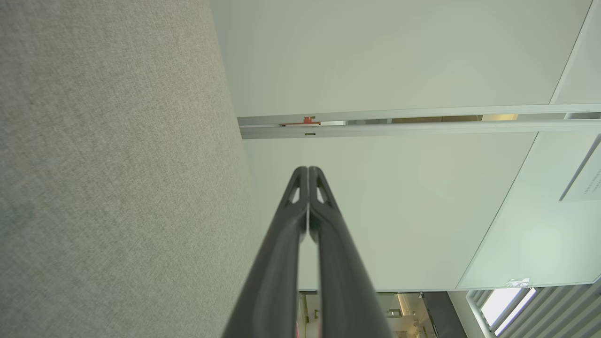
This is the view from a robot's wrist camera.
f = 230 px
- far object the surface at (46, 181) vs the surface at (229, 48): the surface at (229, 48)
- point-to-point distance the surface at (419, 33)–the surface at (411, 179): 46.9 centimetres
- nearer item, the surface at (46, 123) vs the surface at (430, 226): the surface at (46, 123)
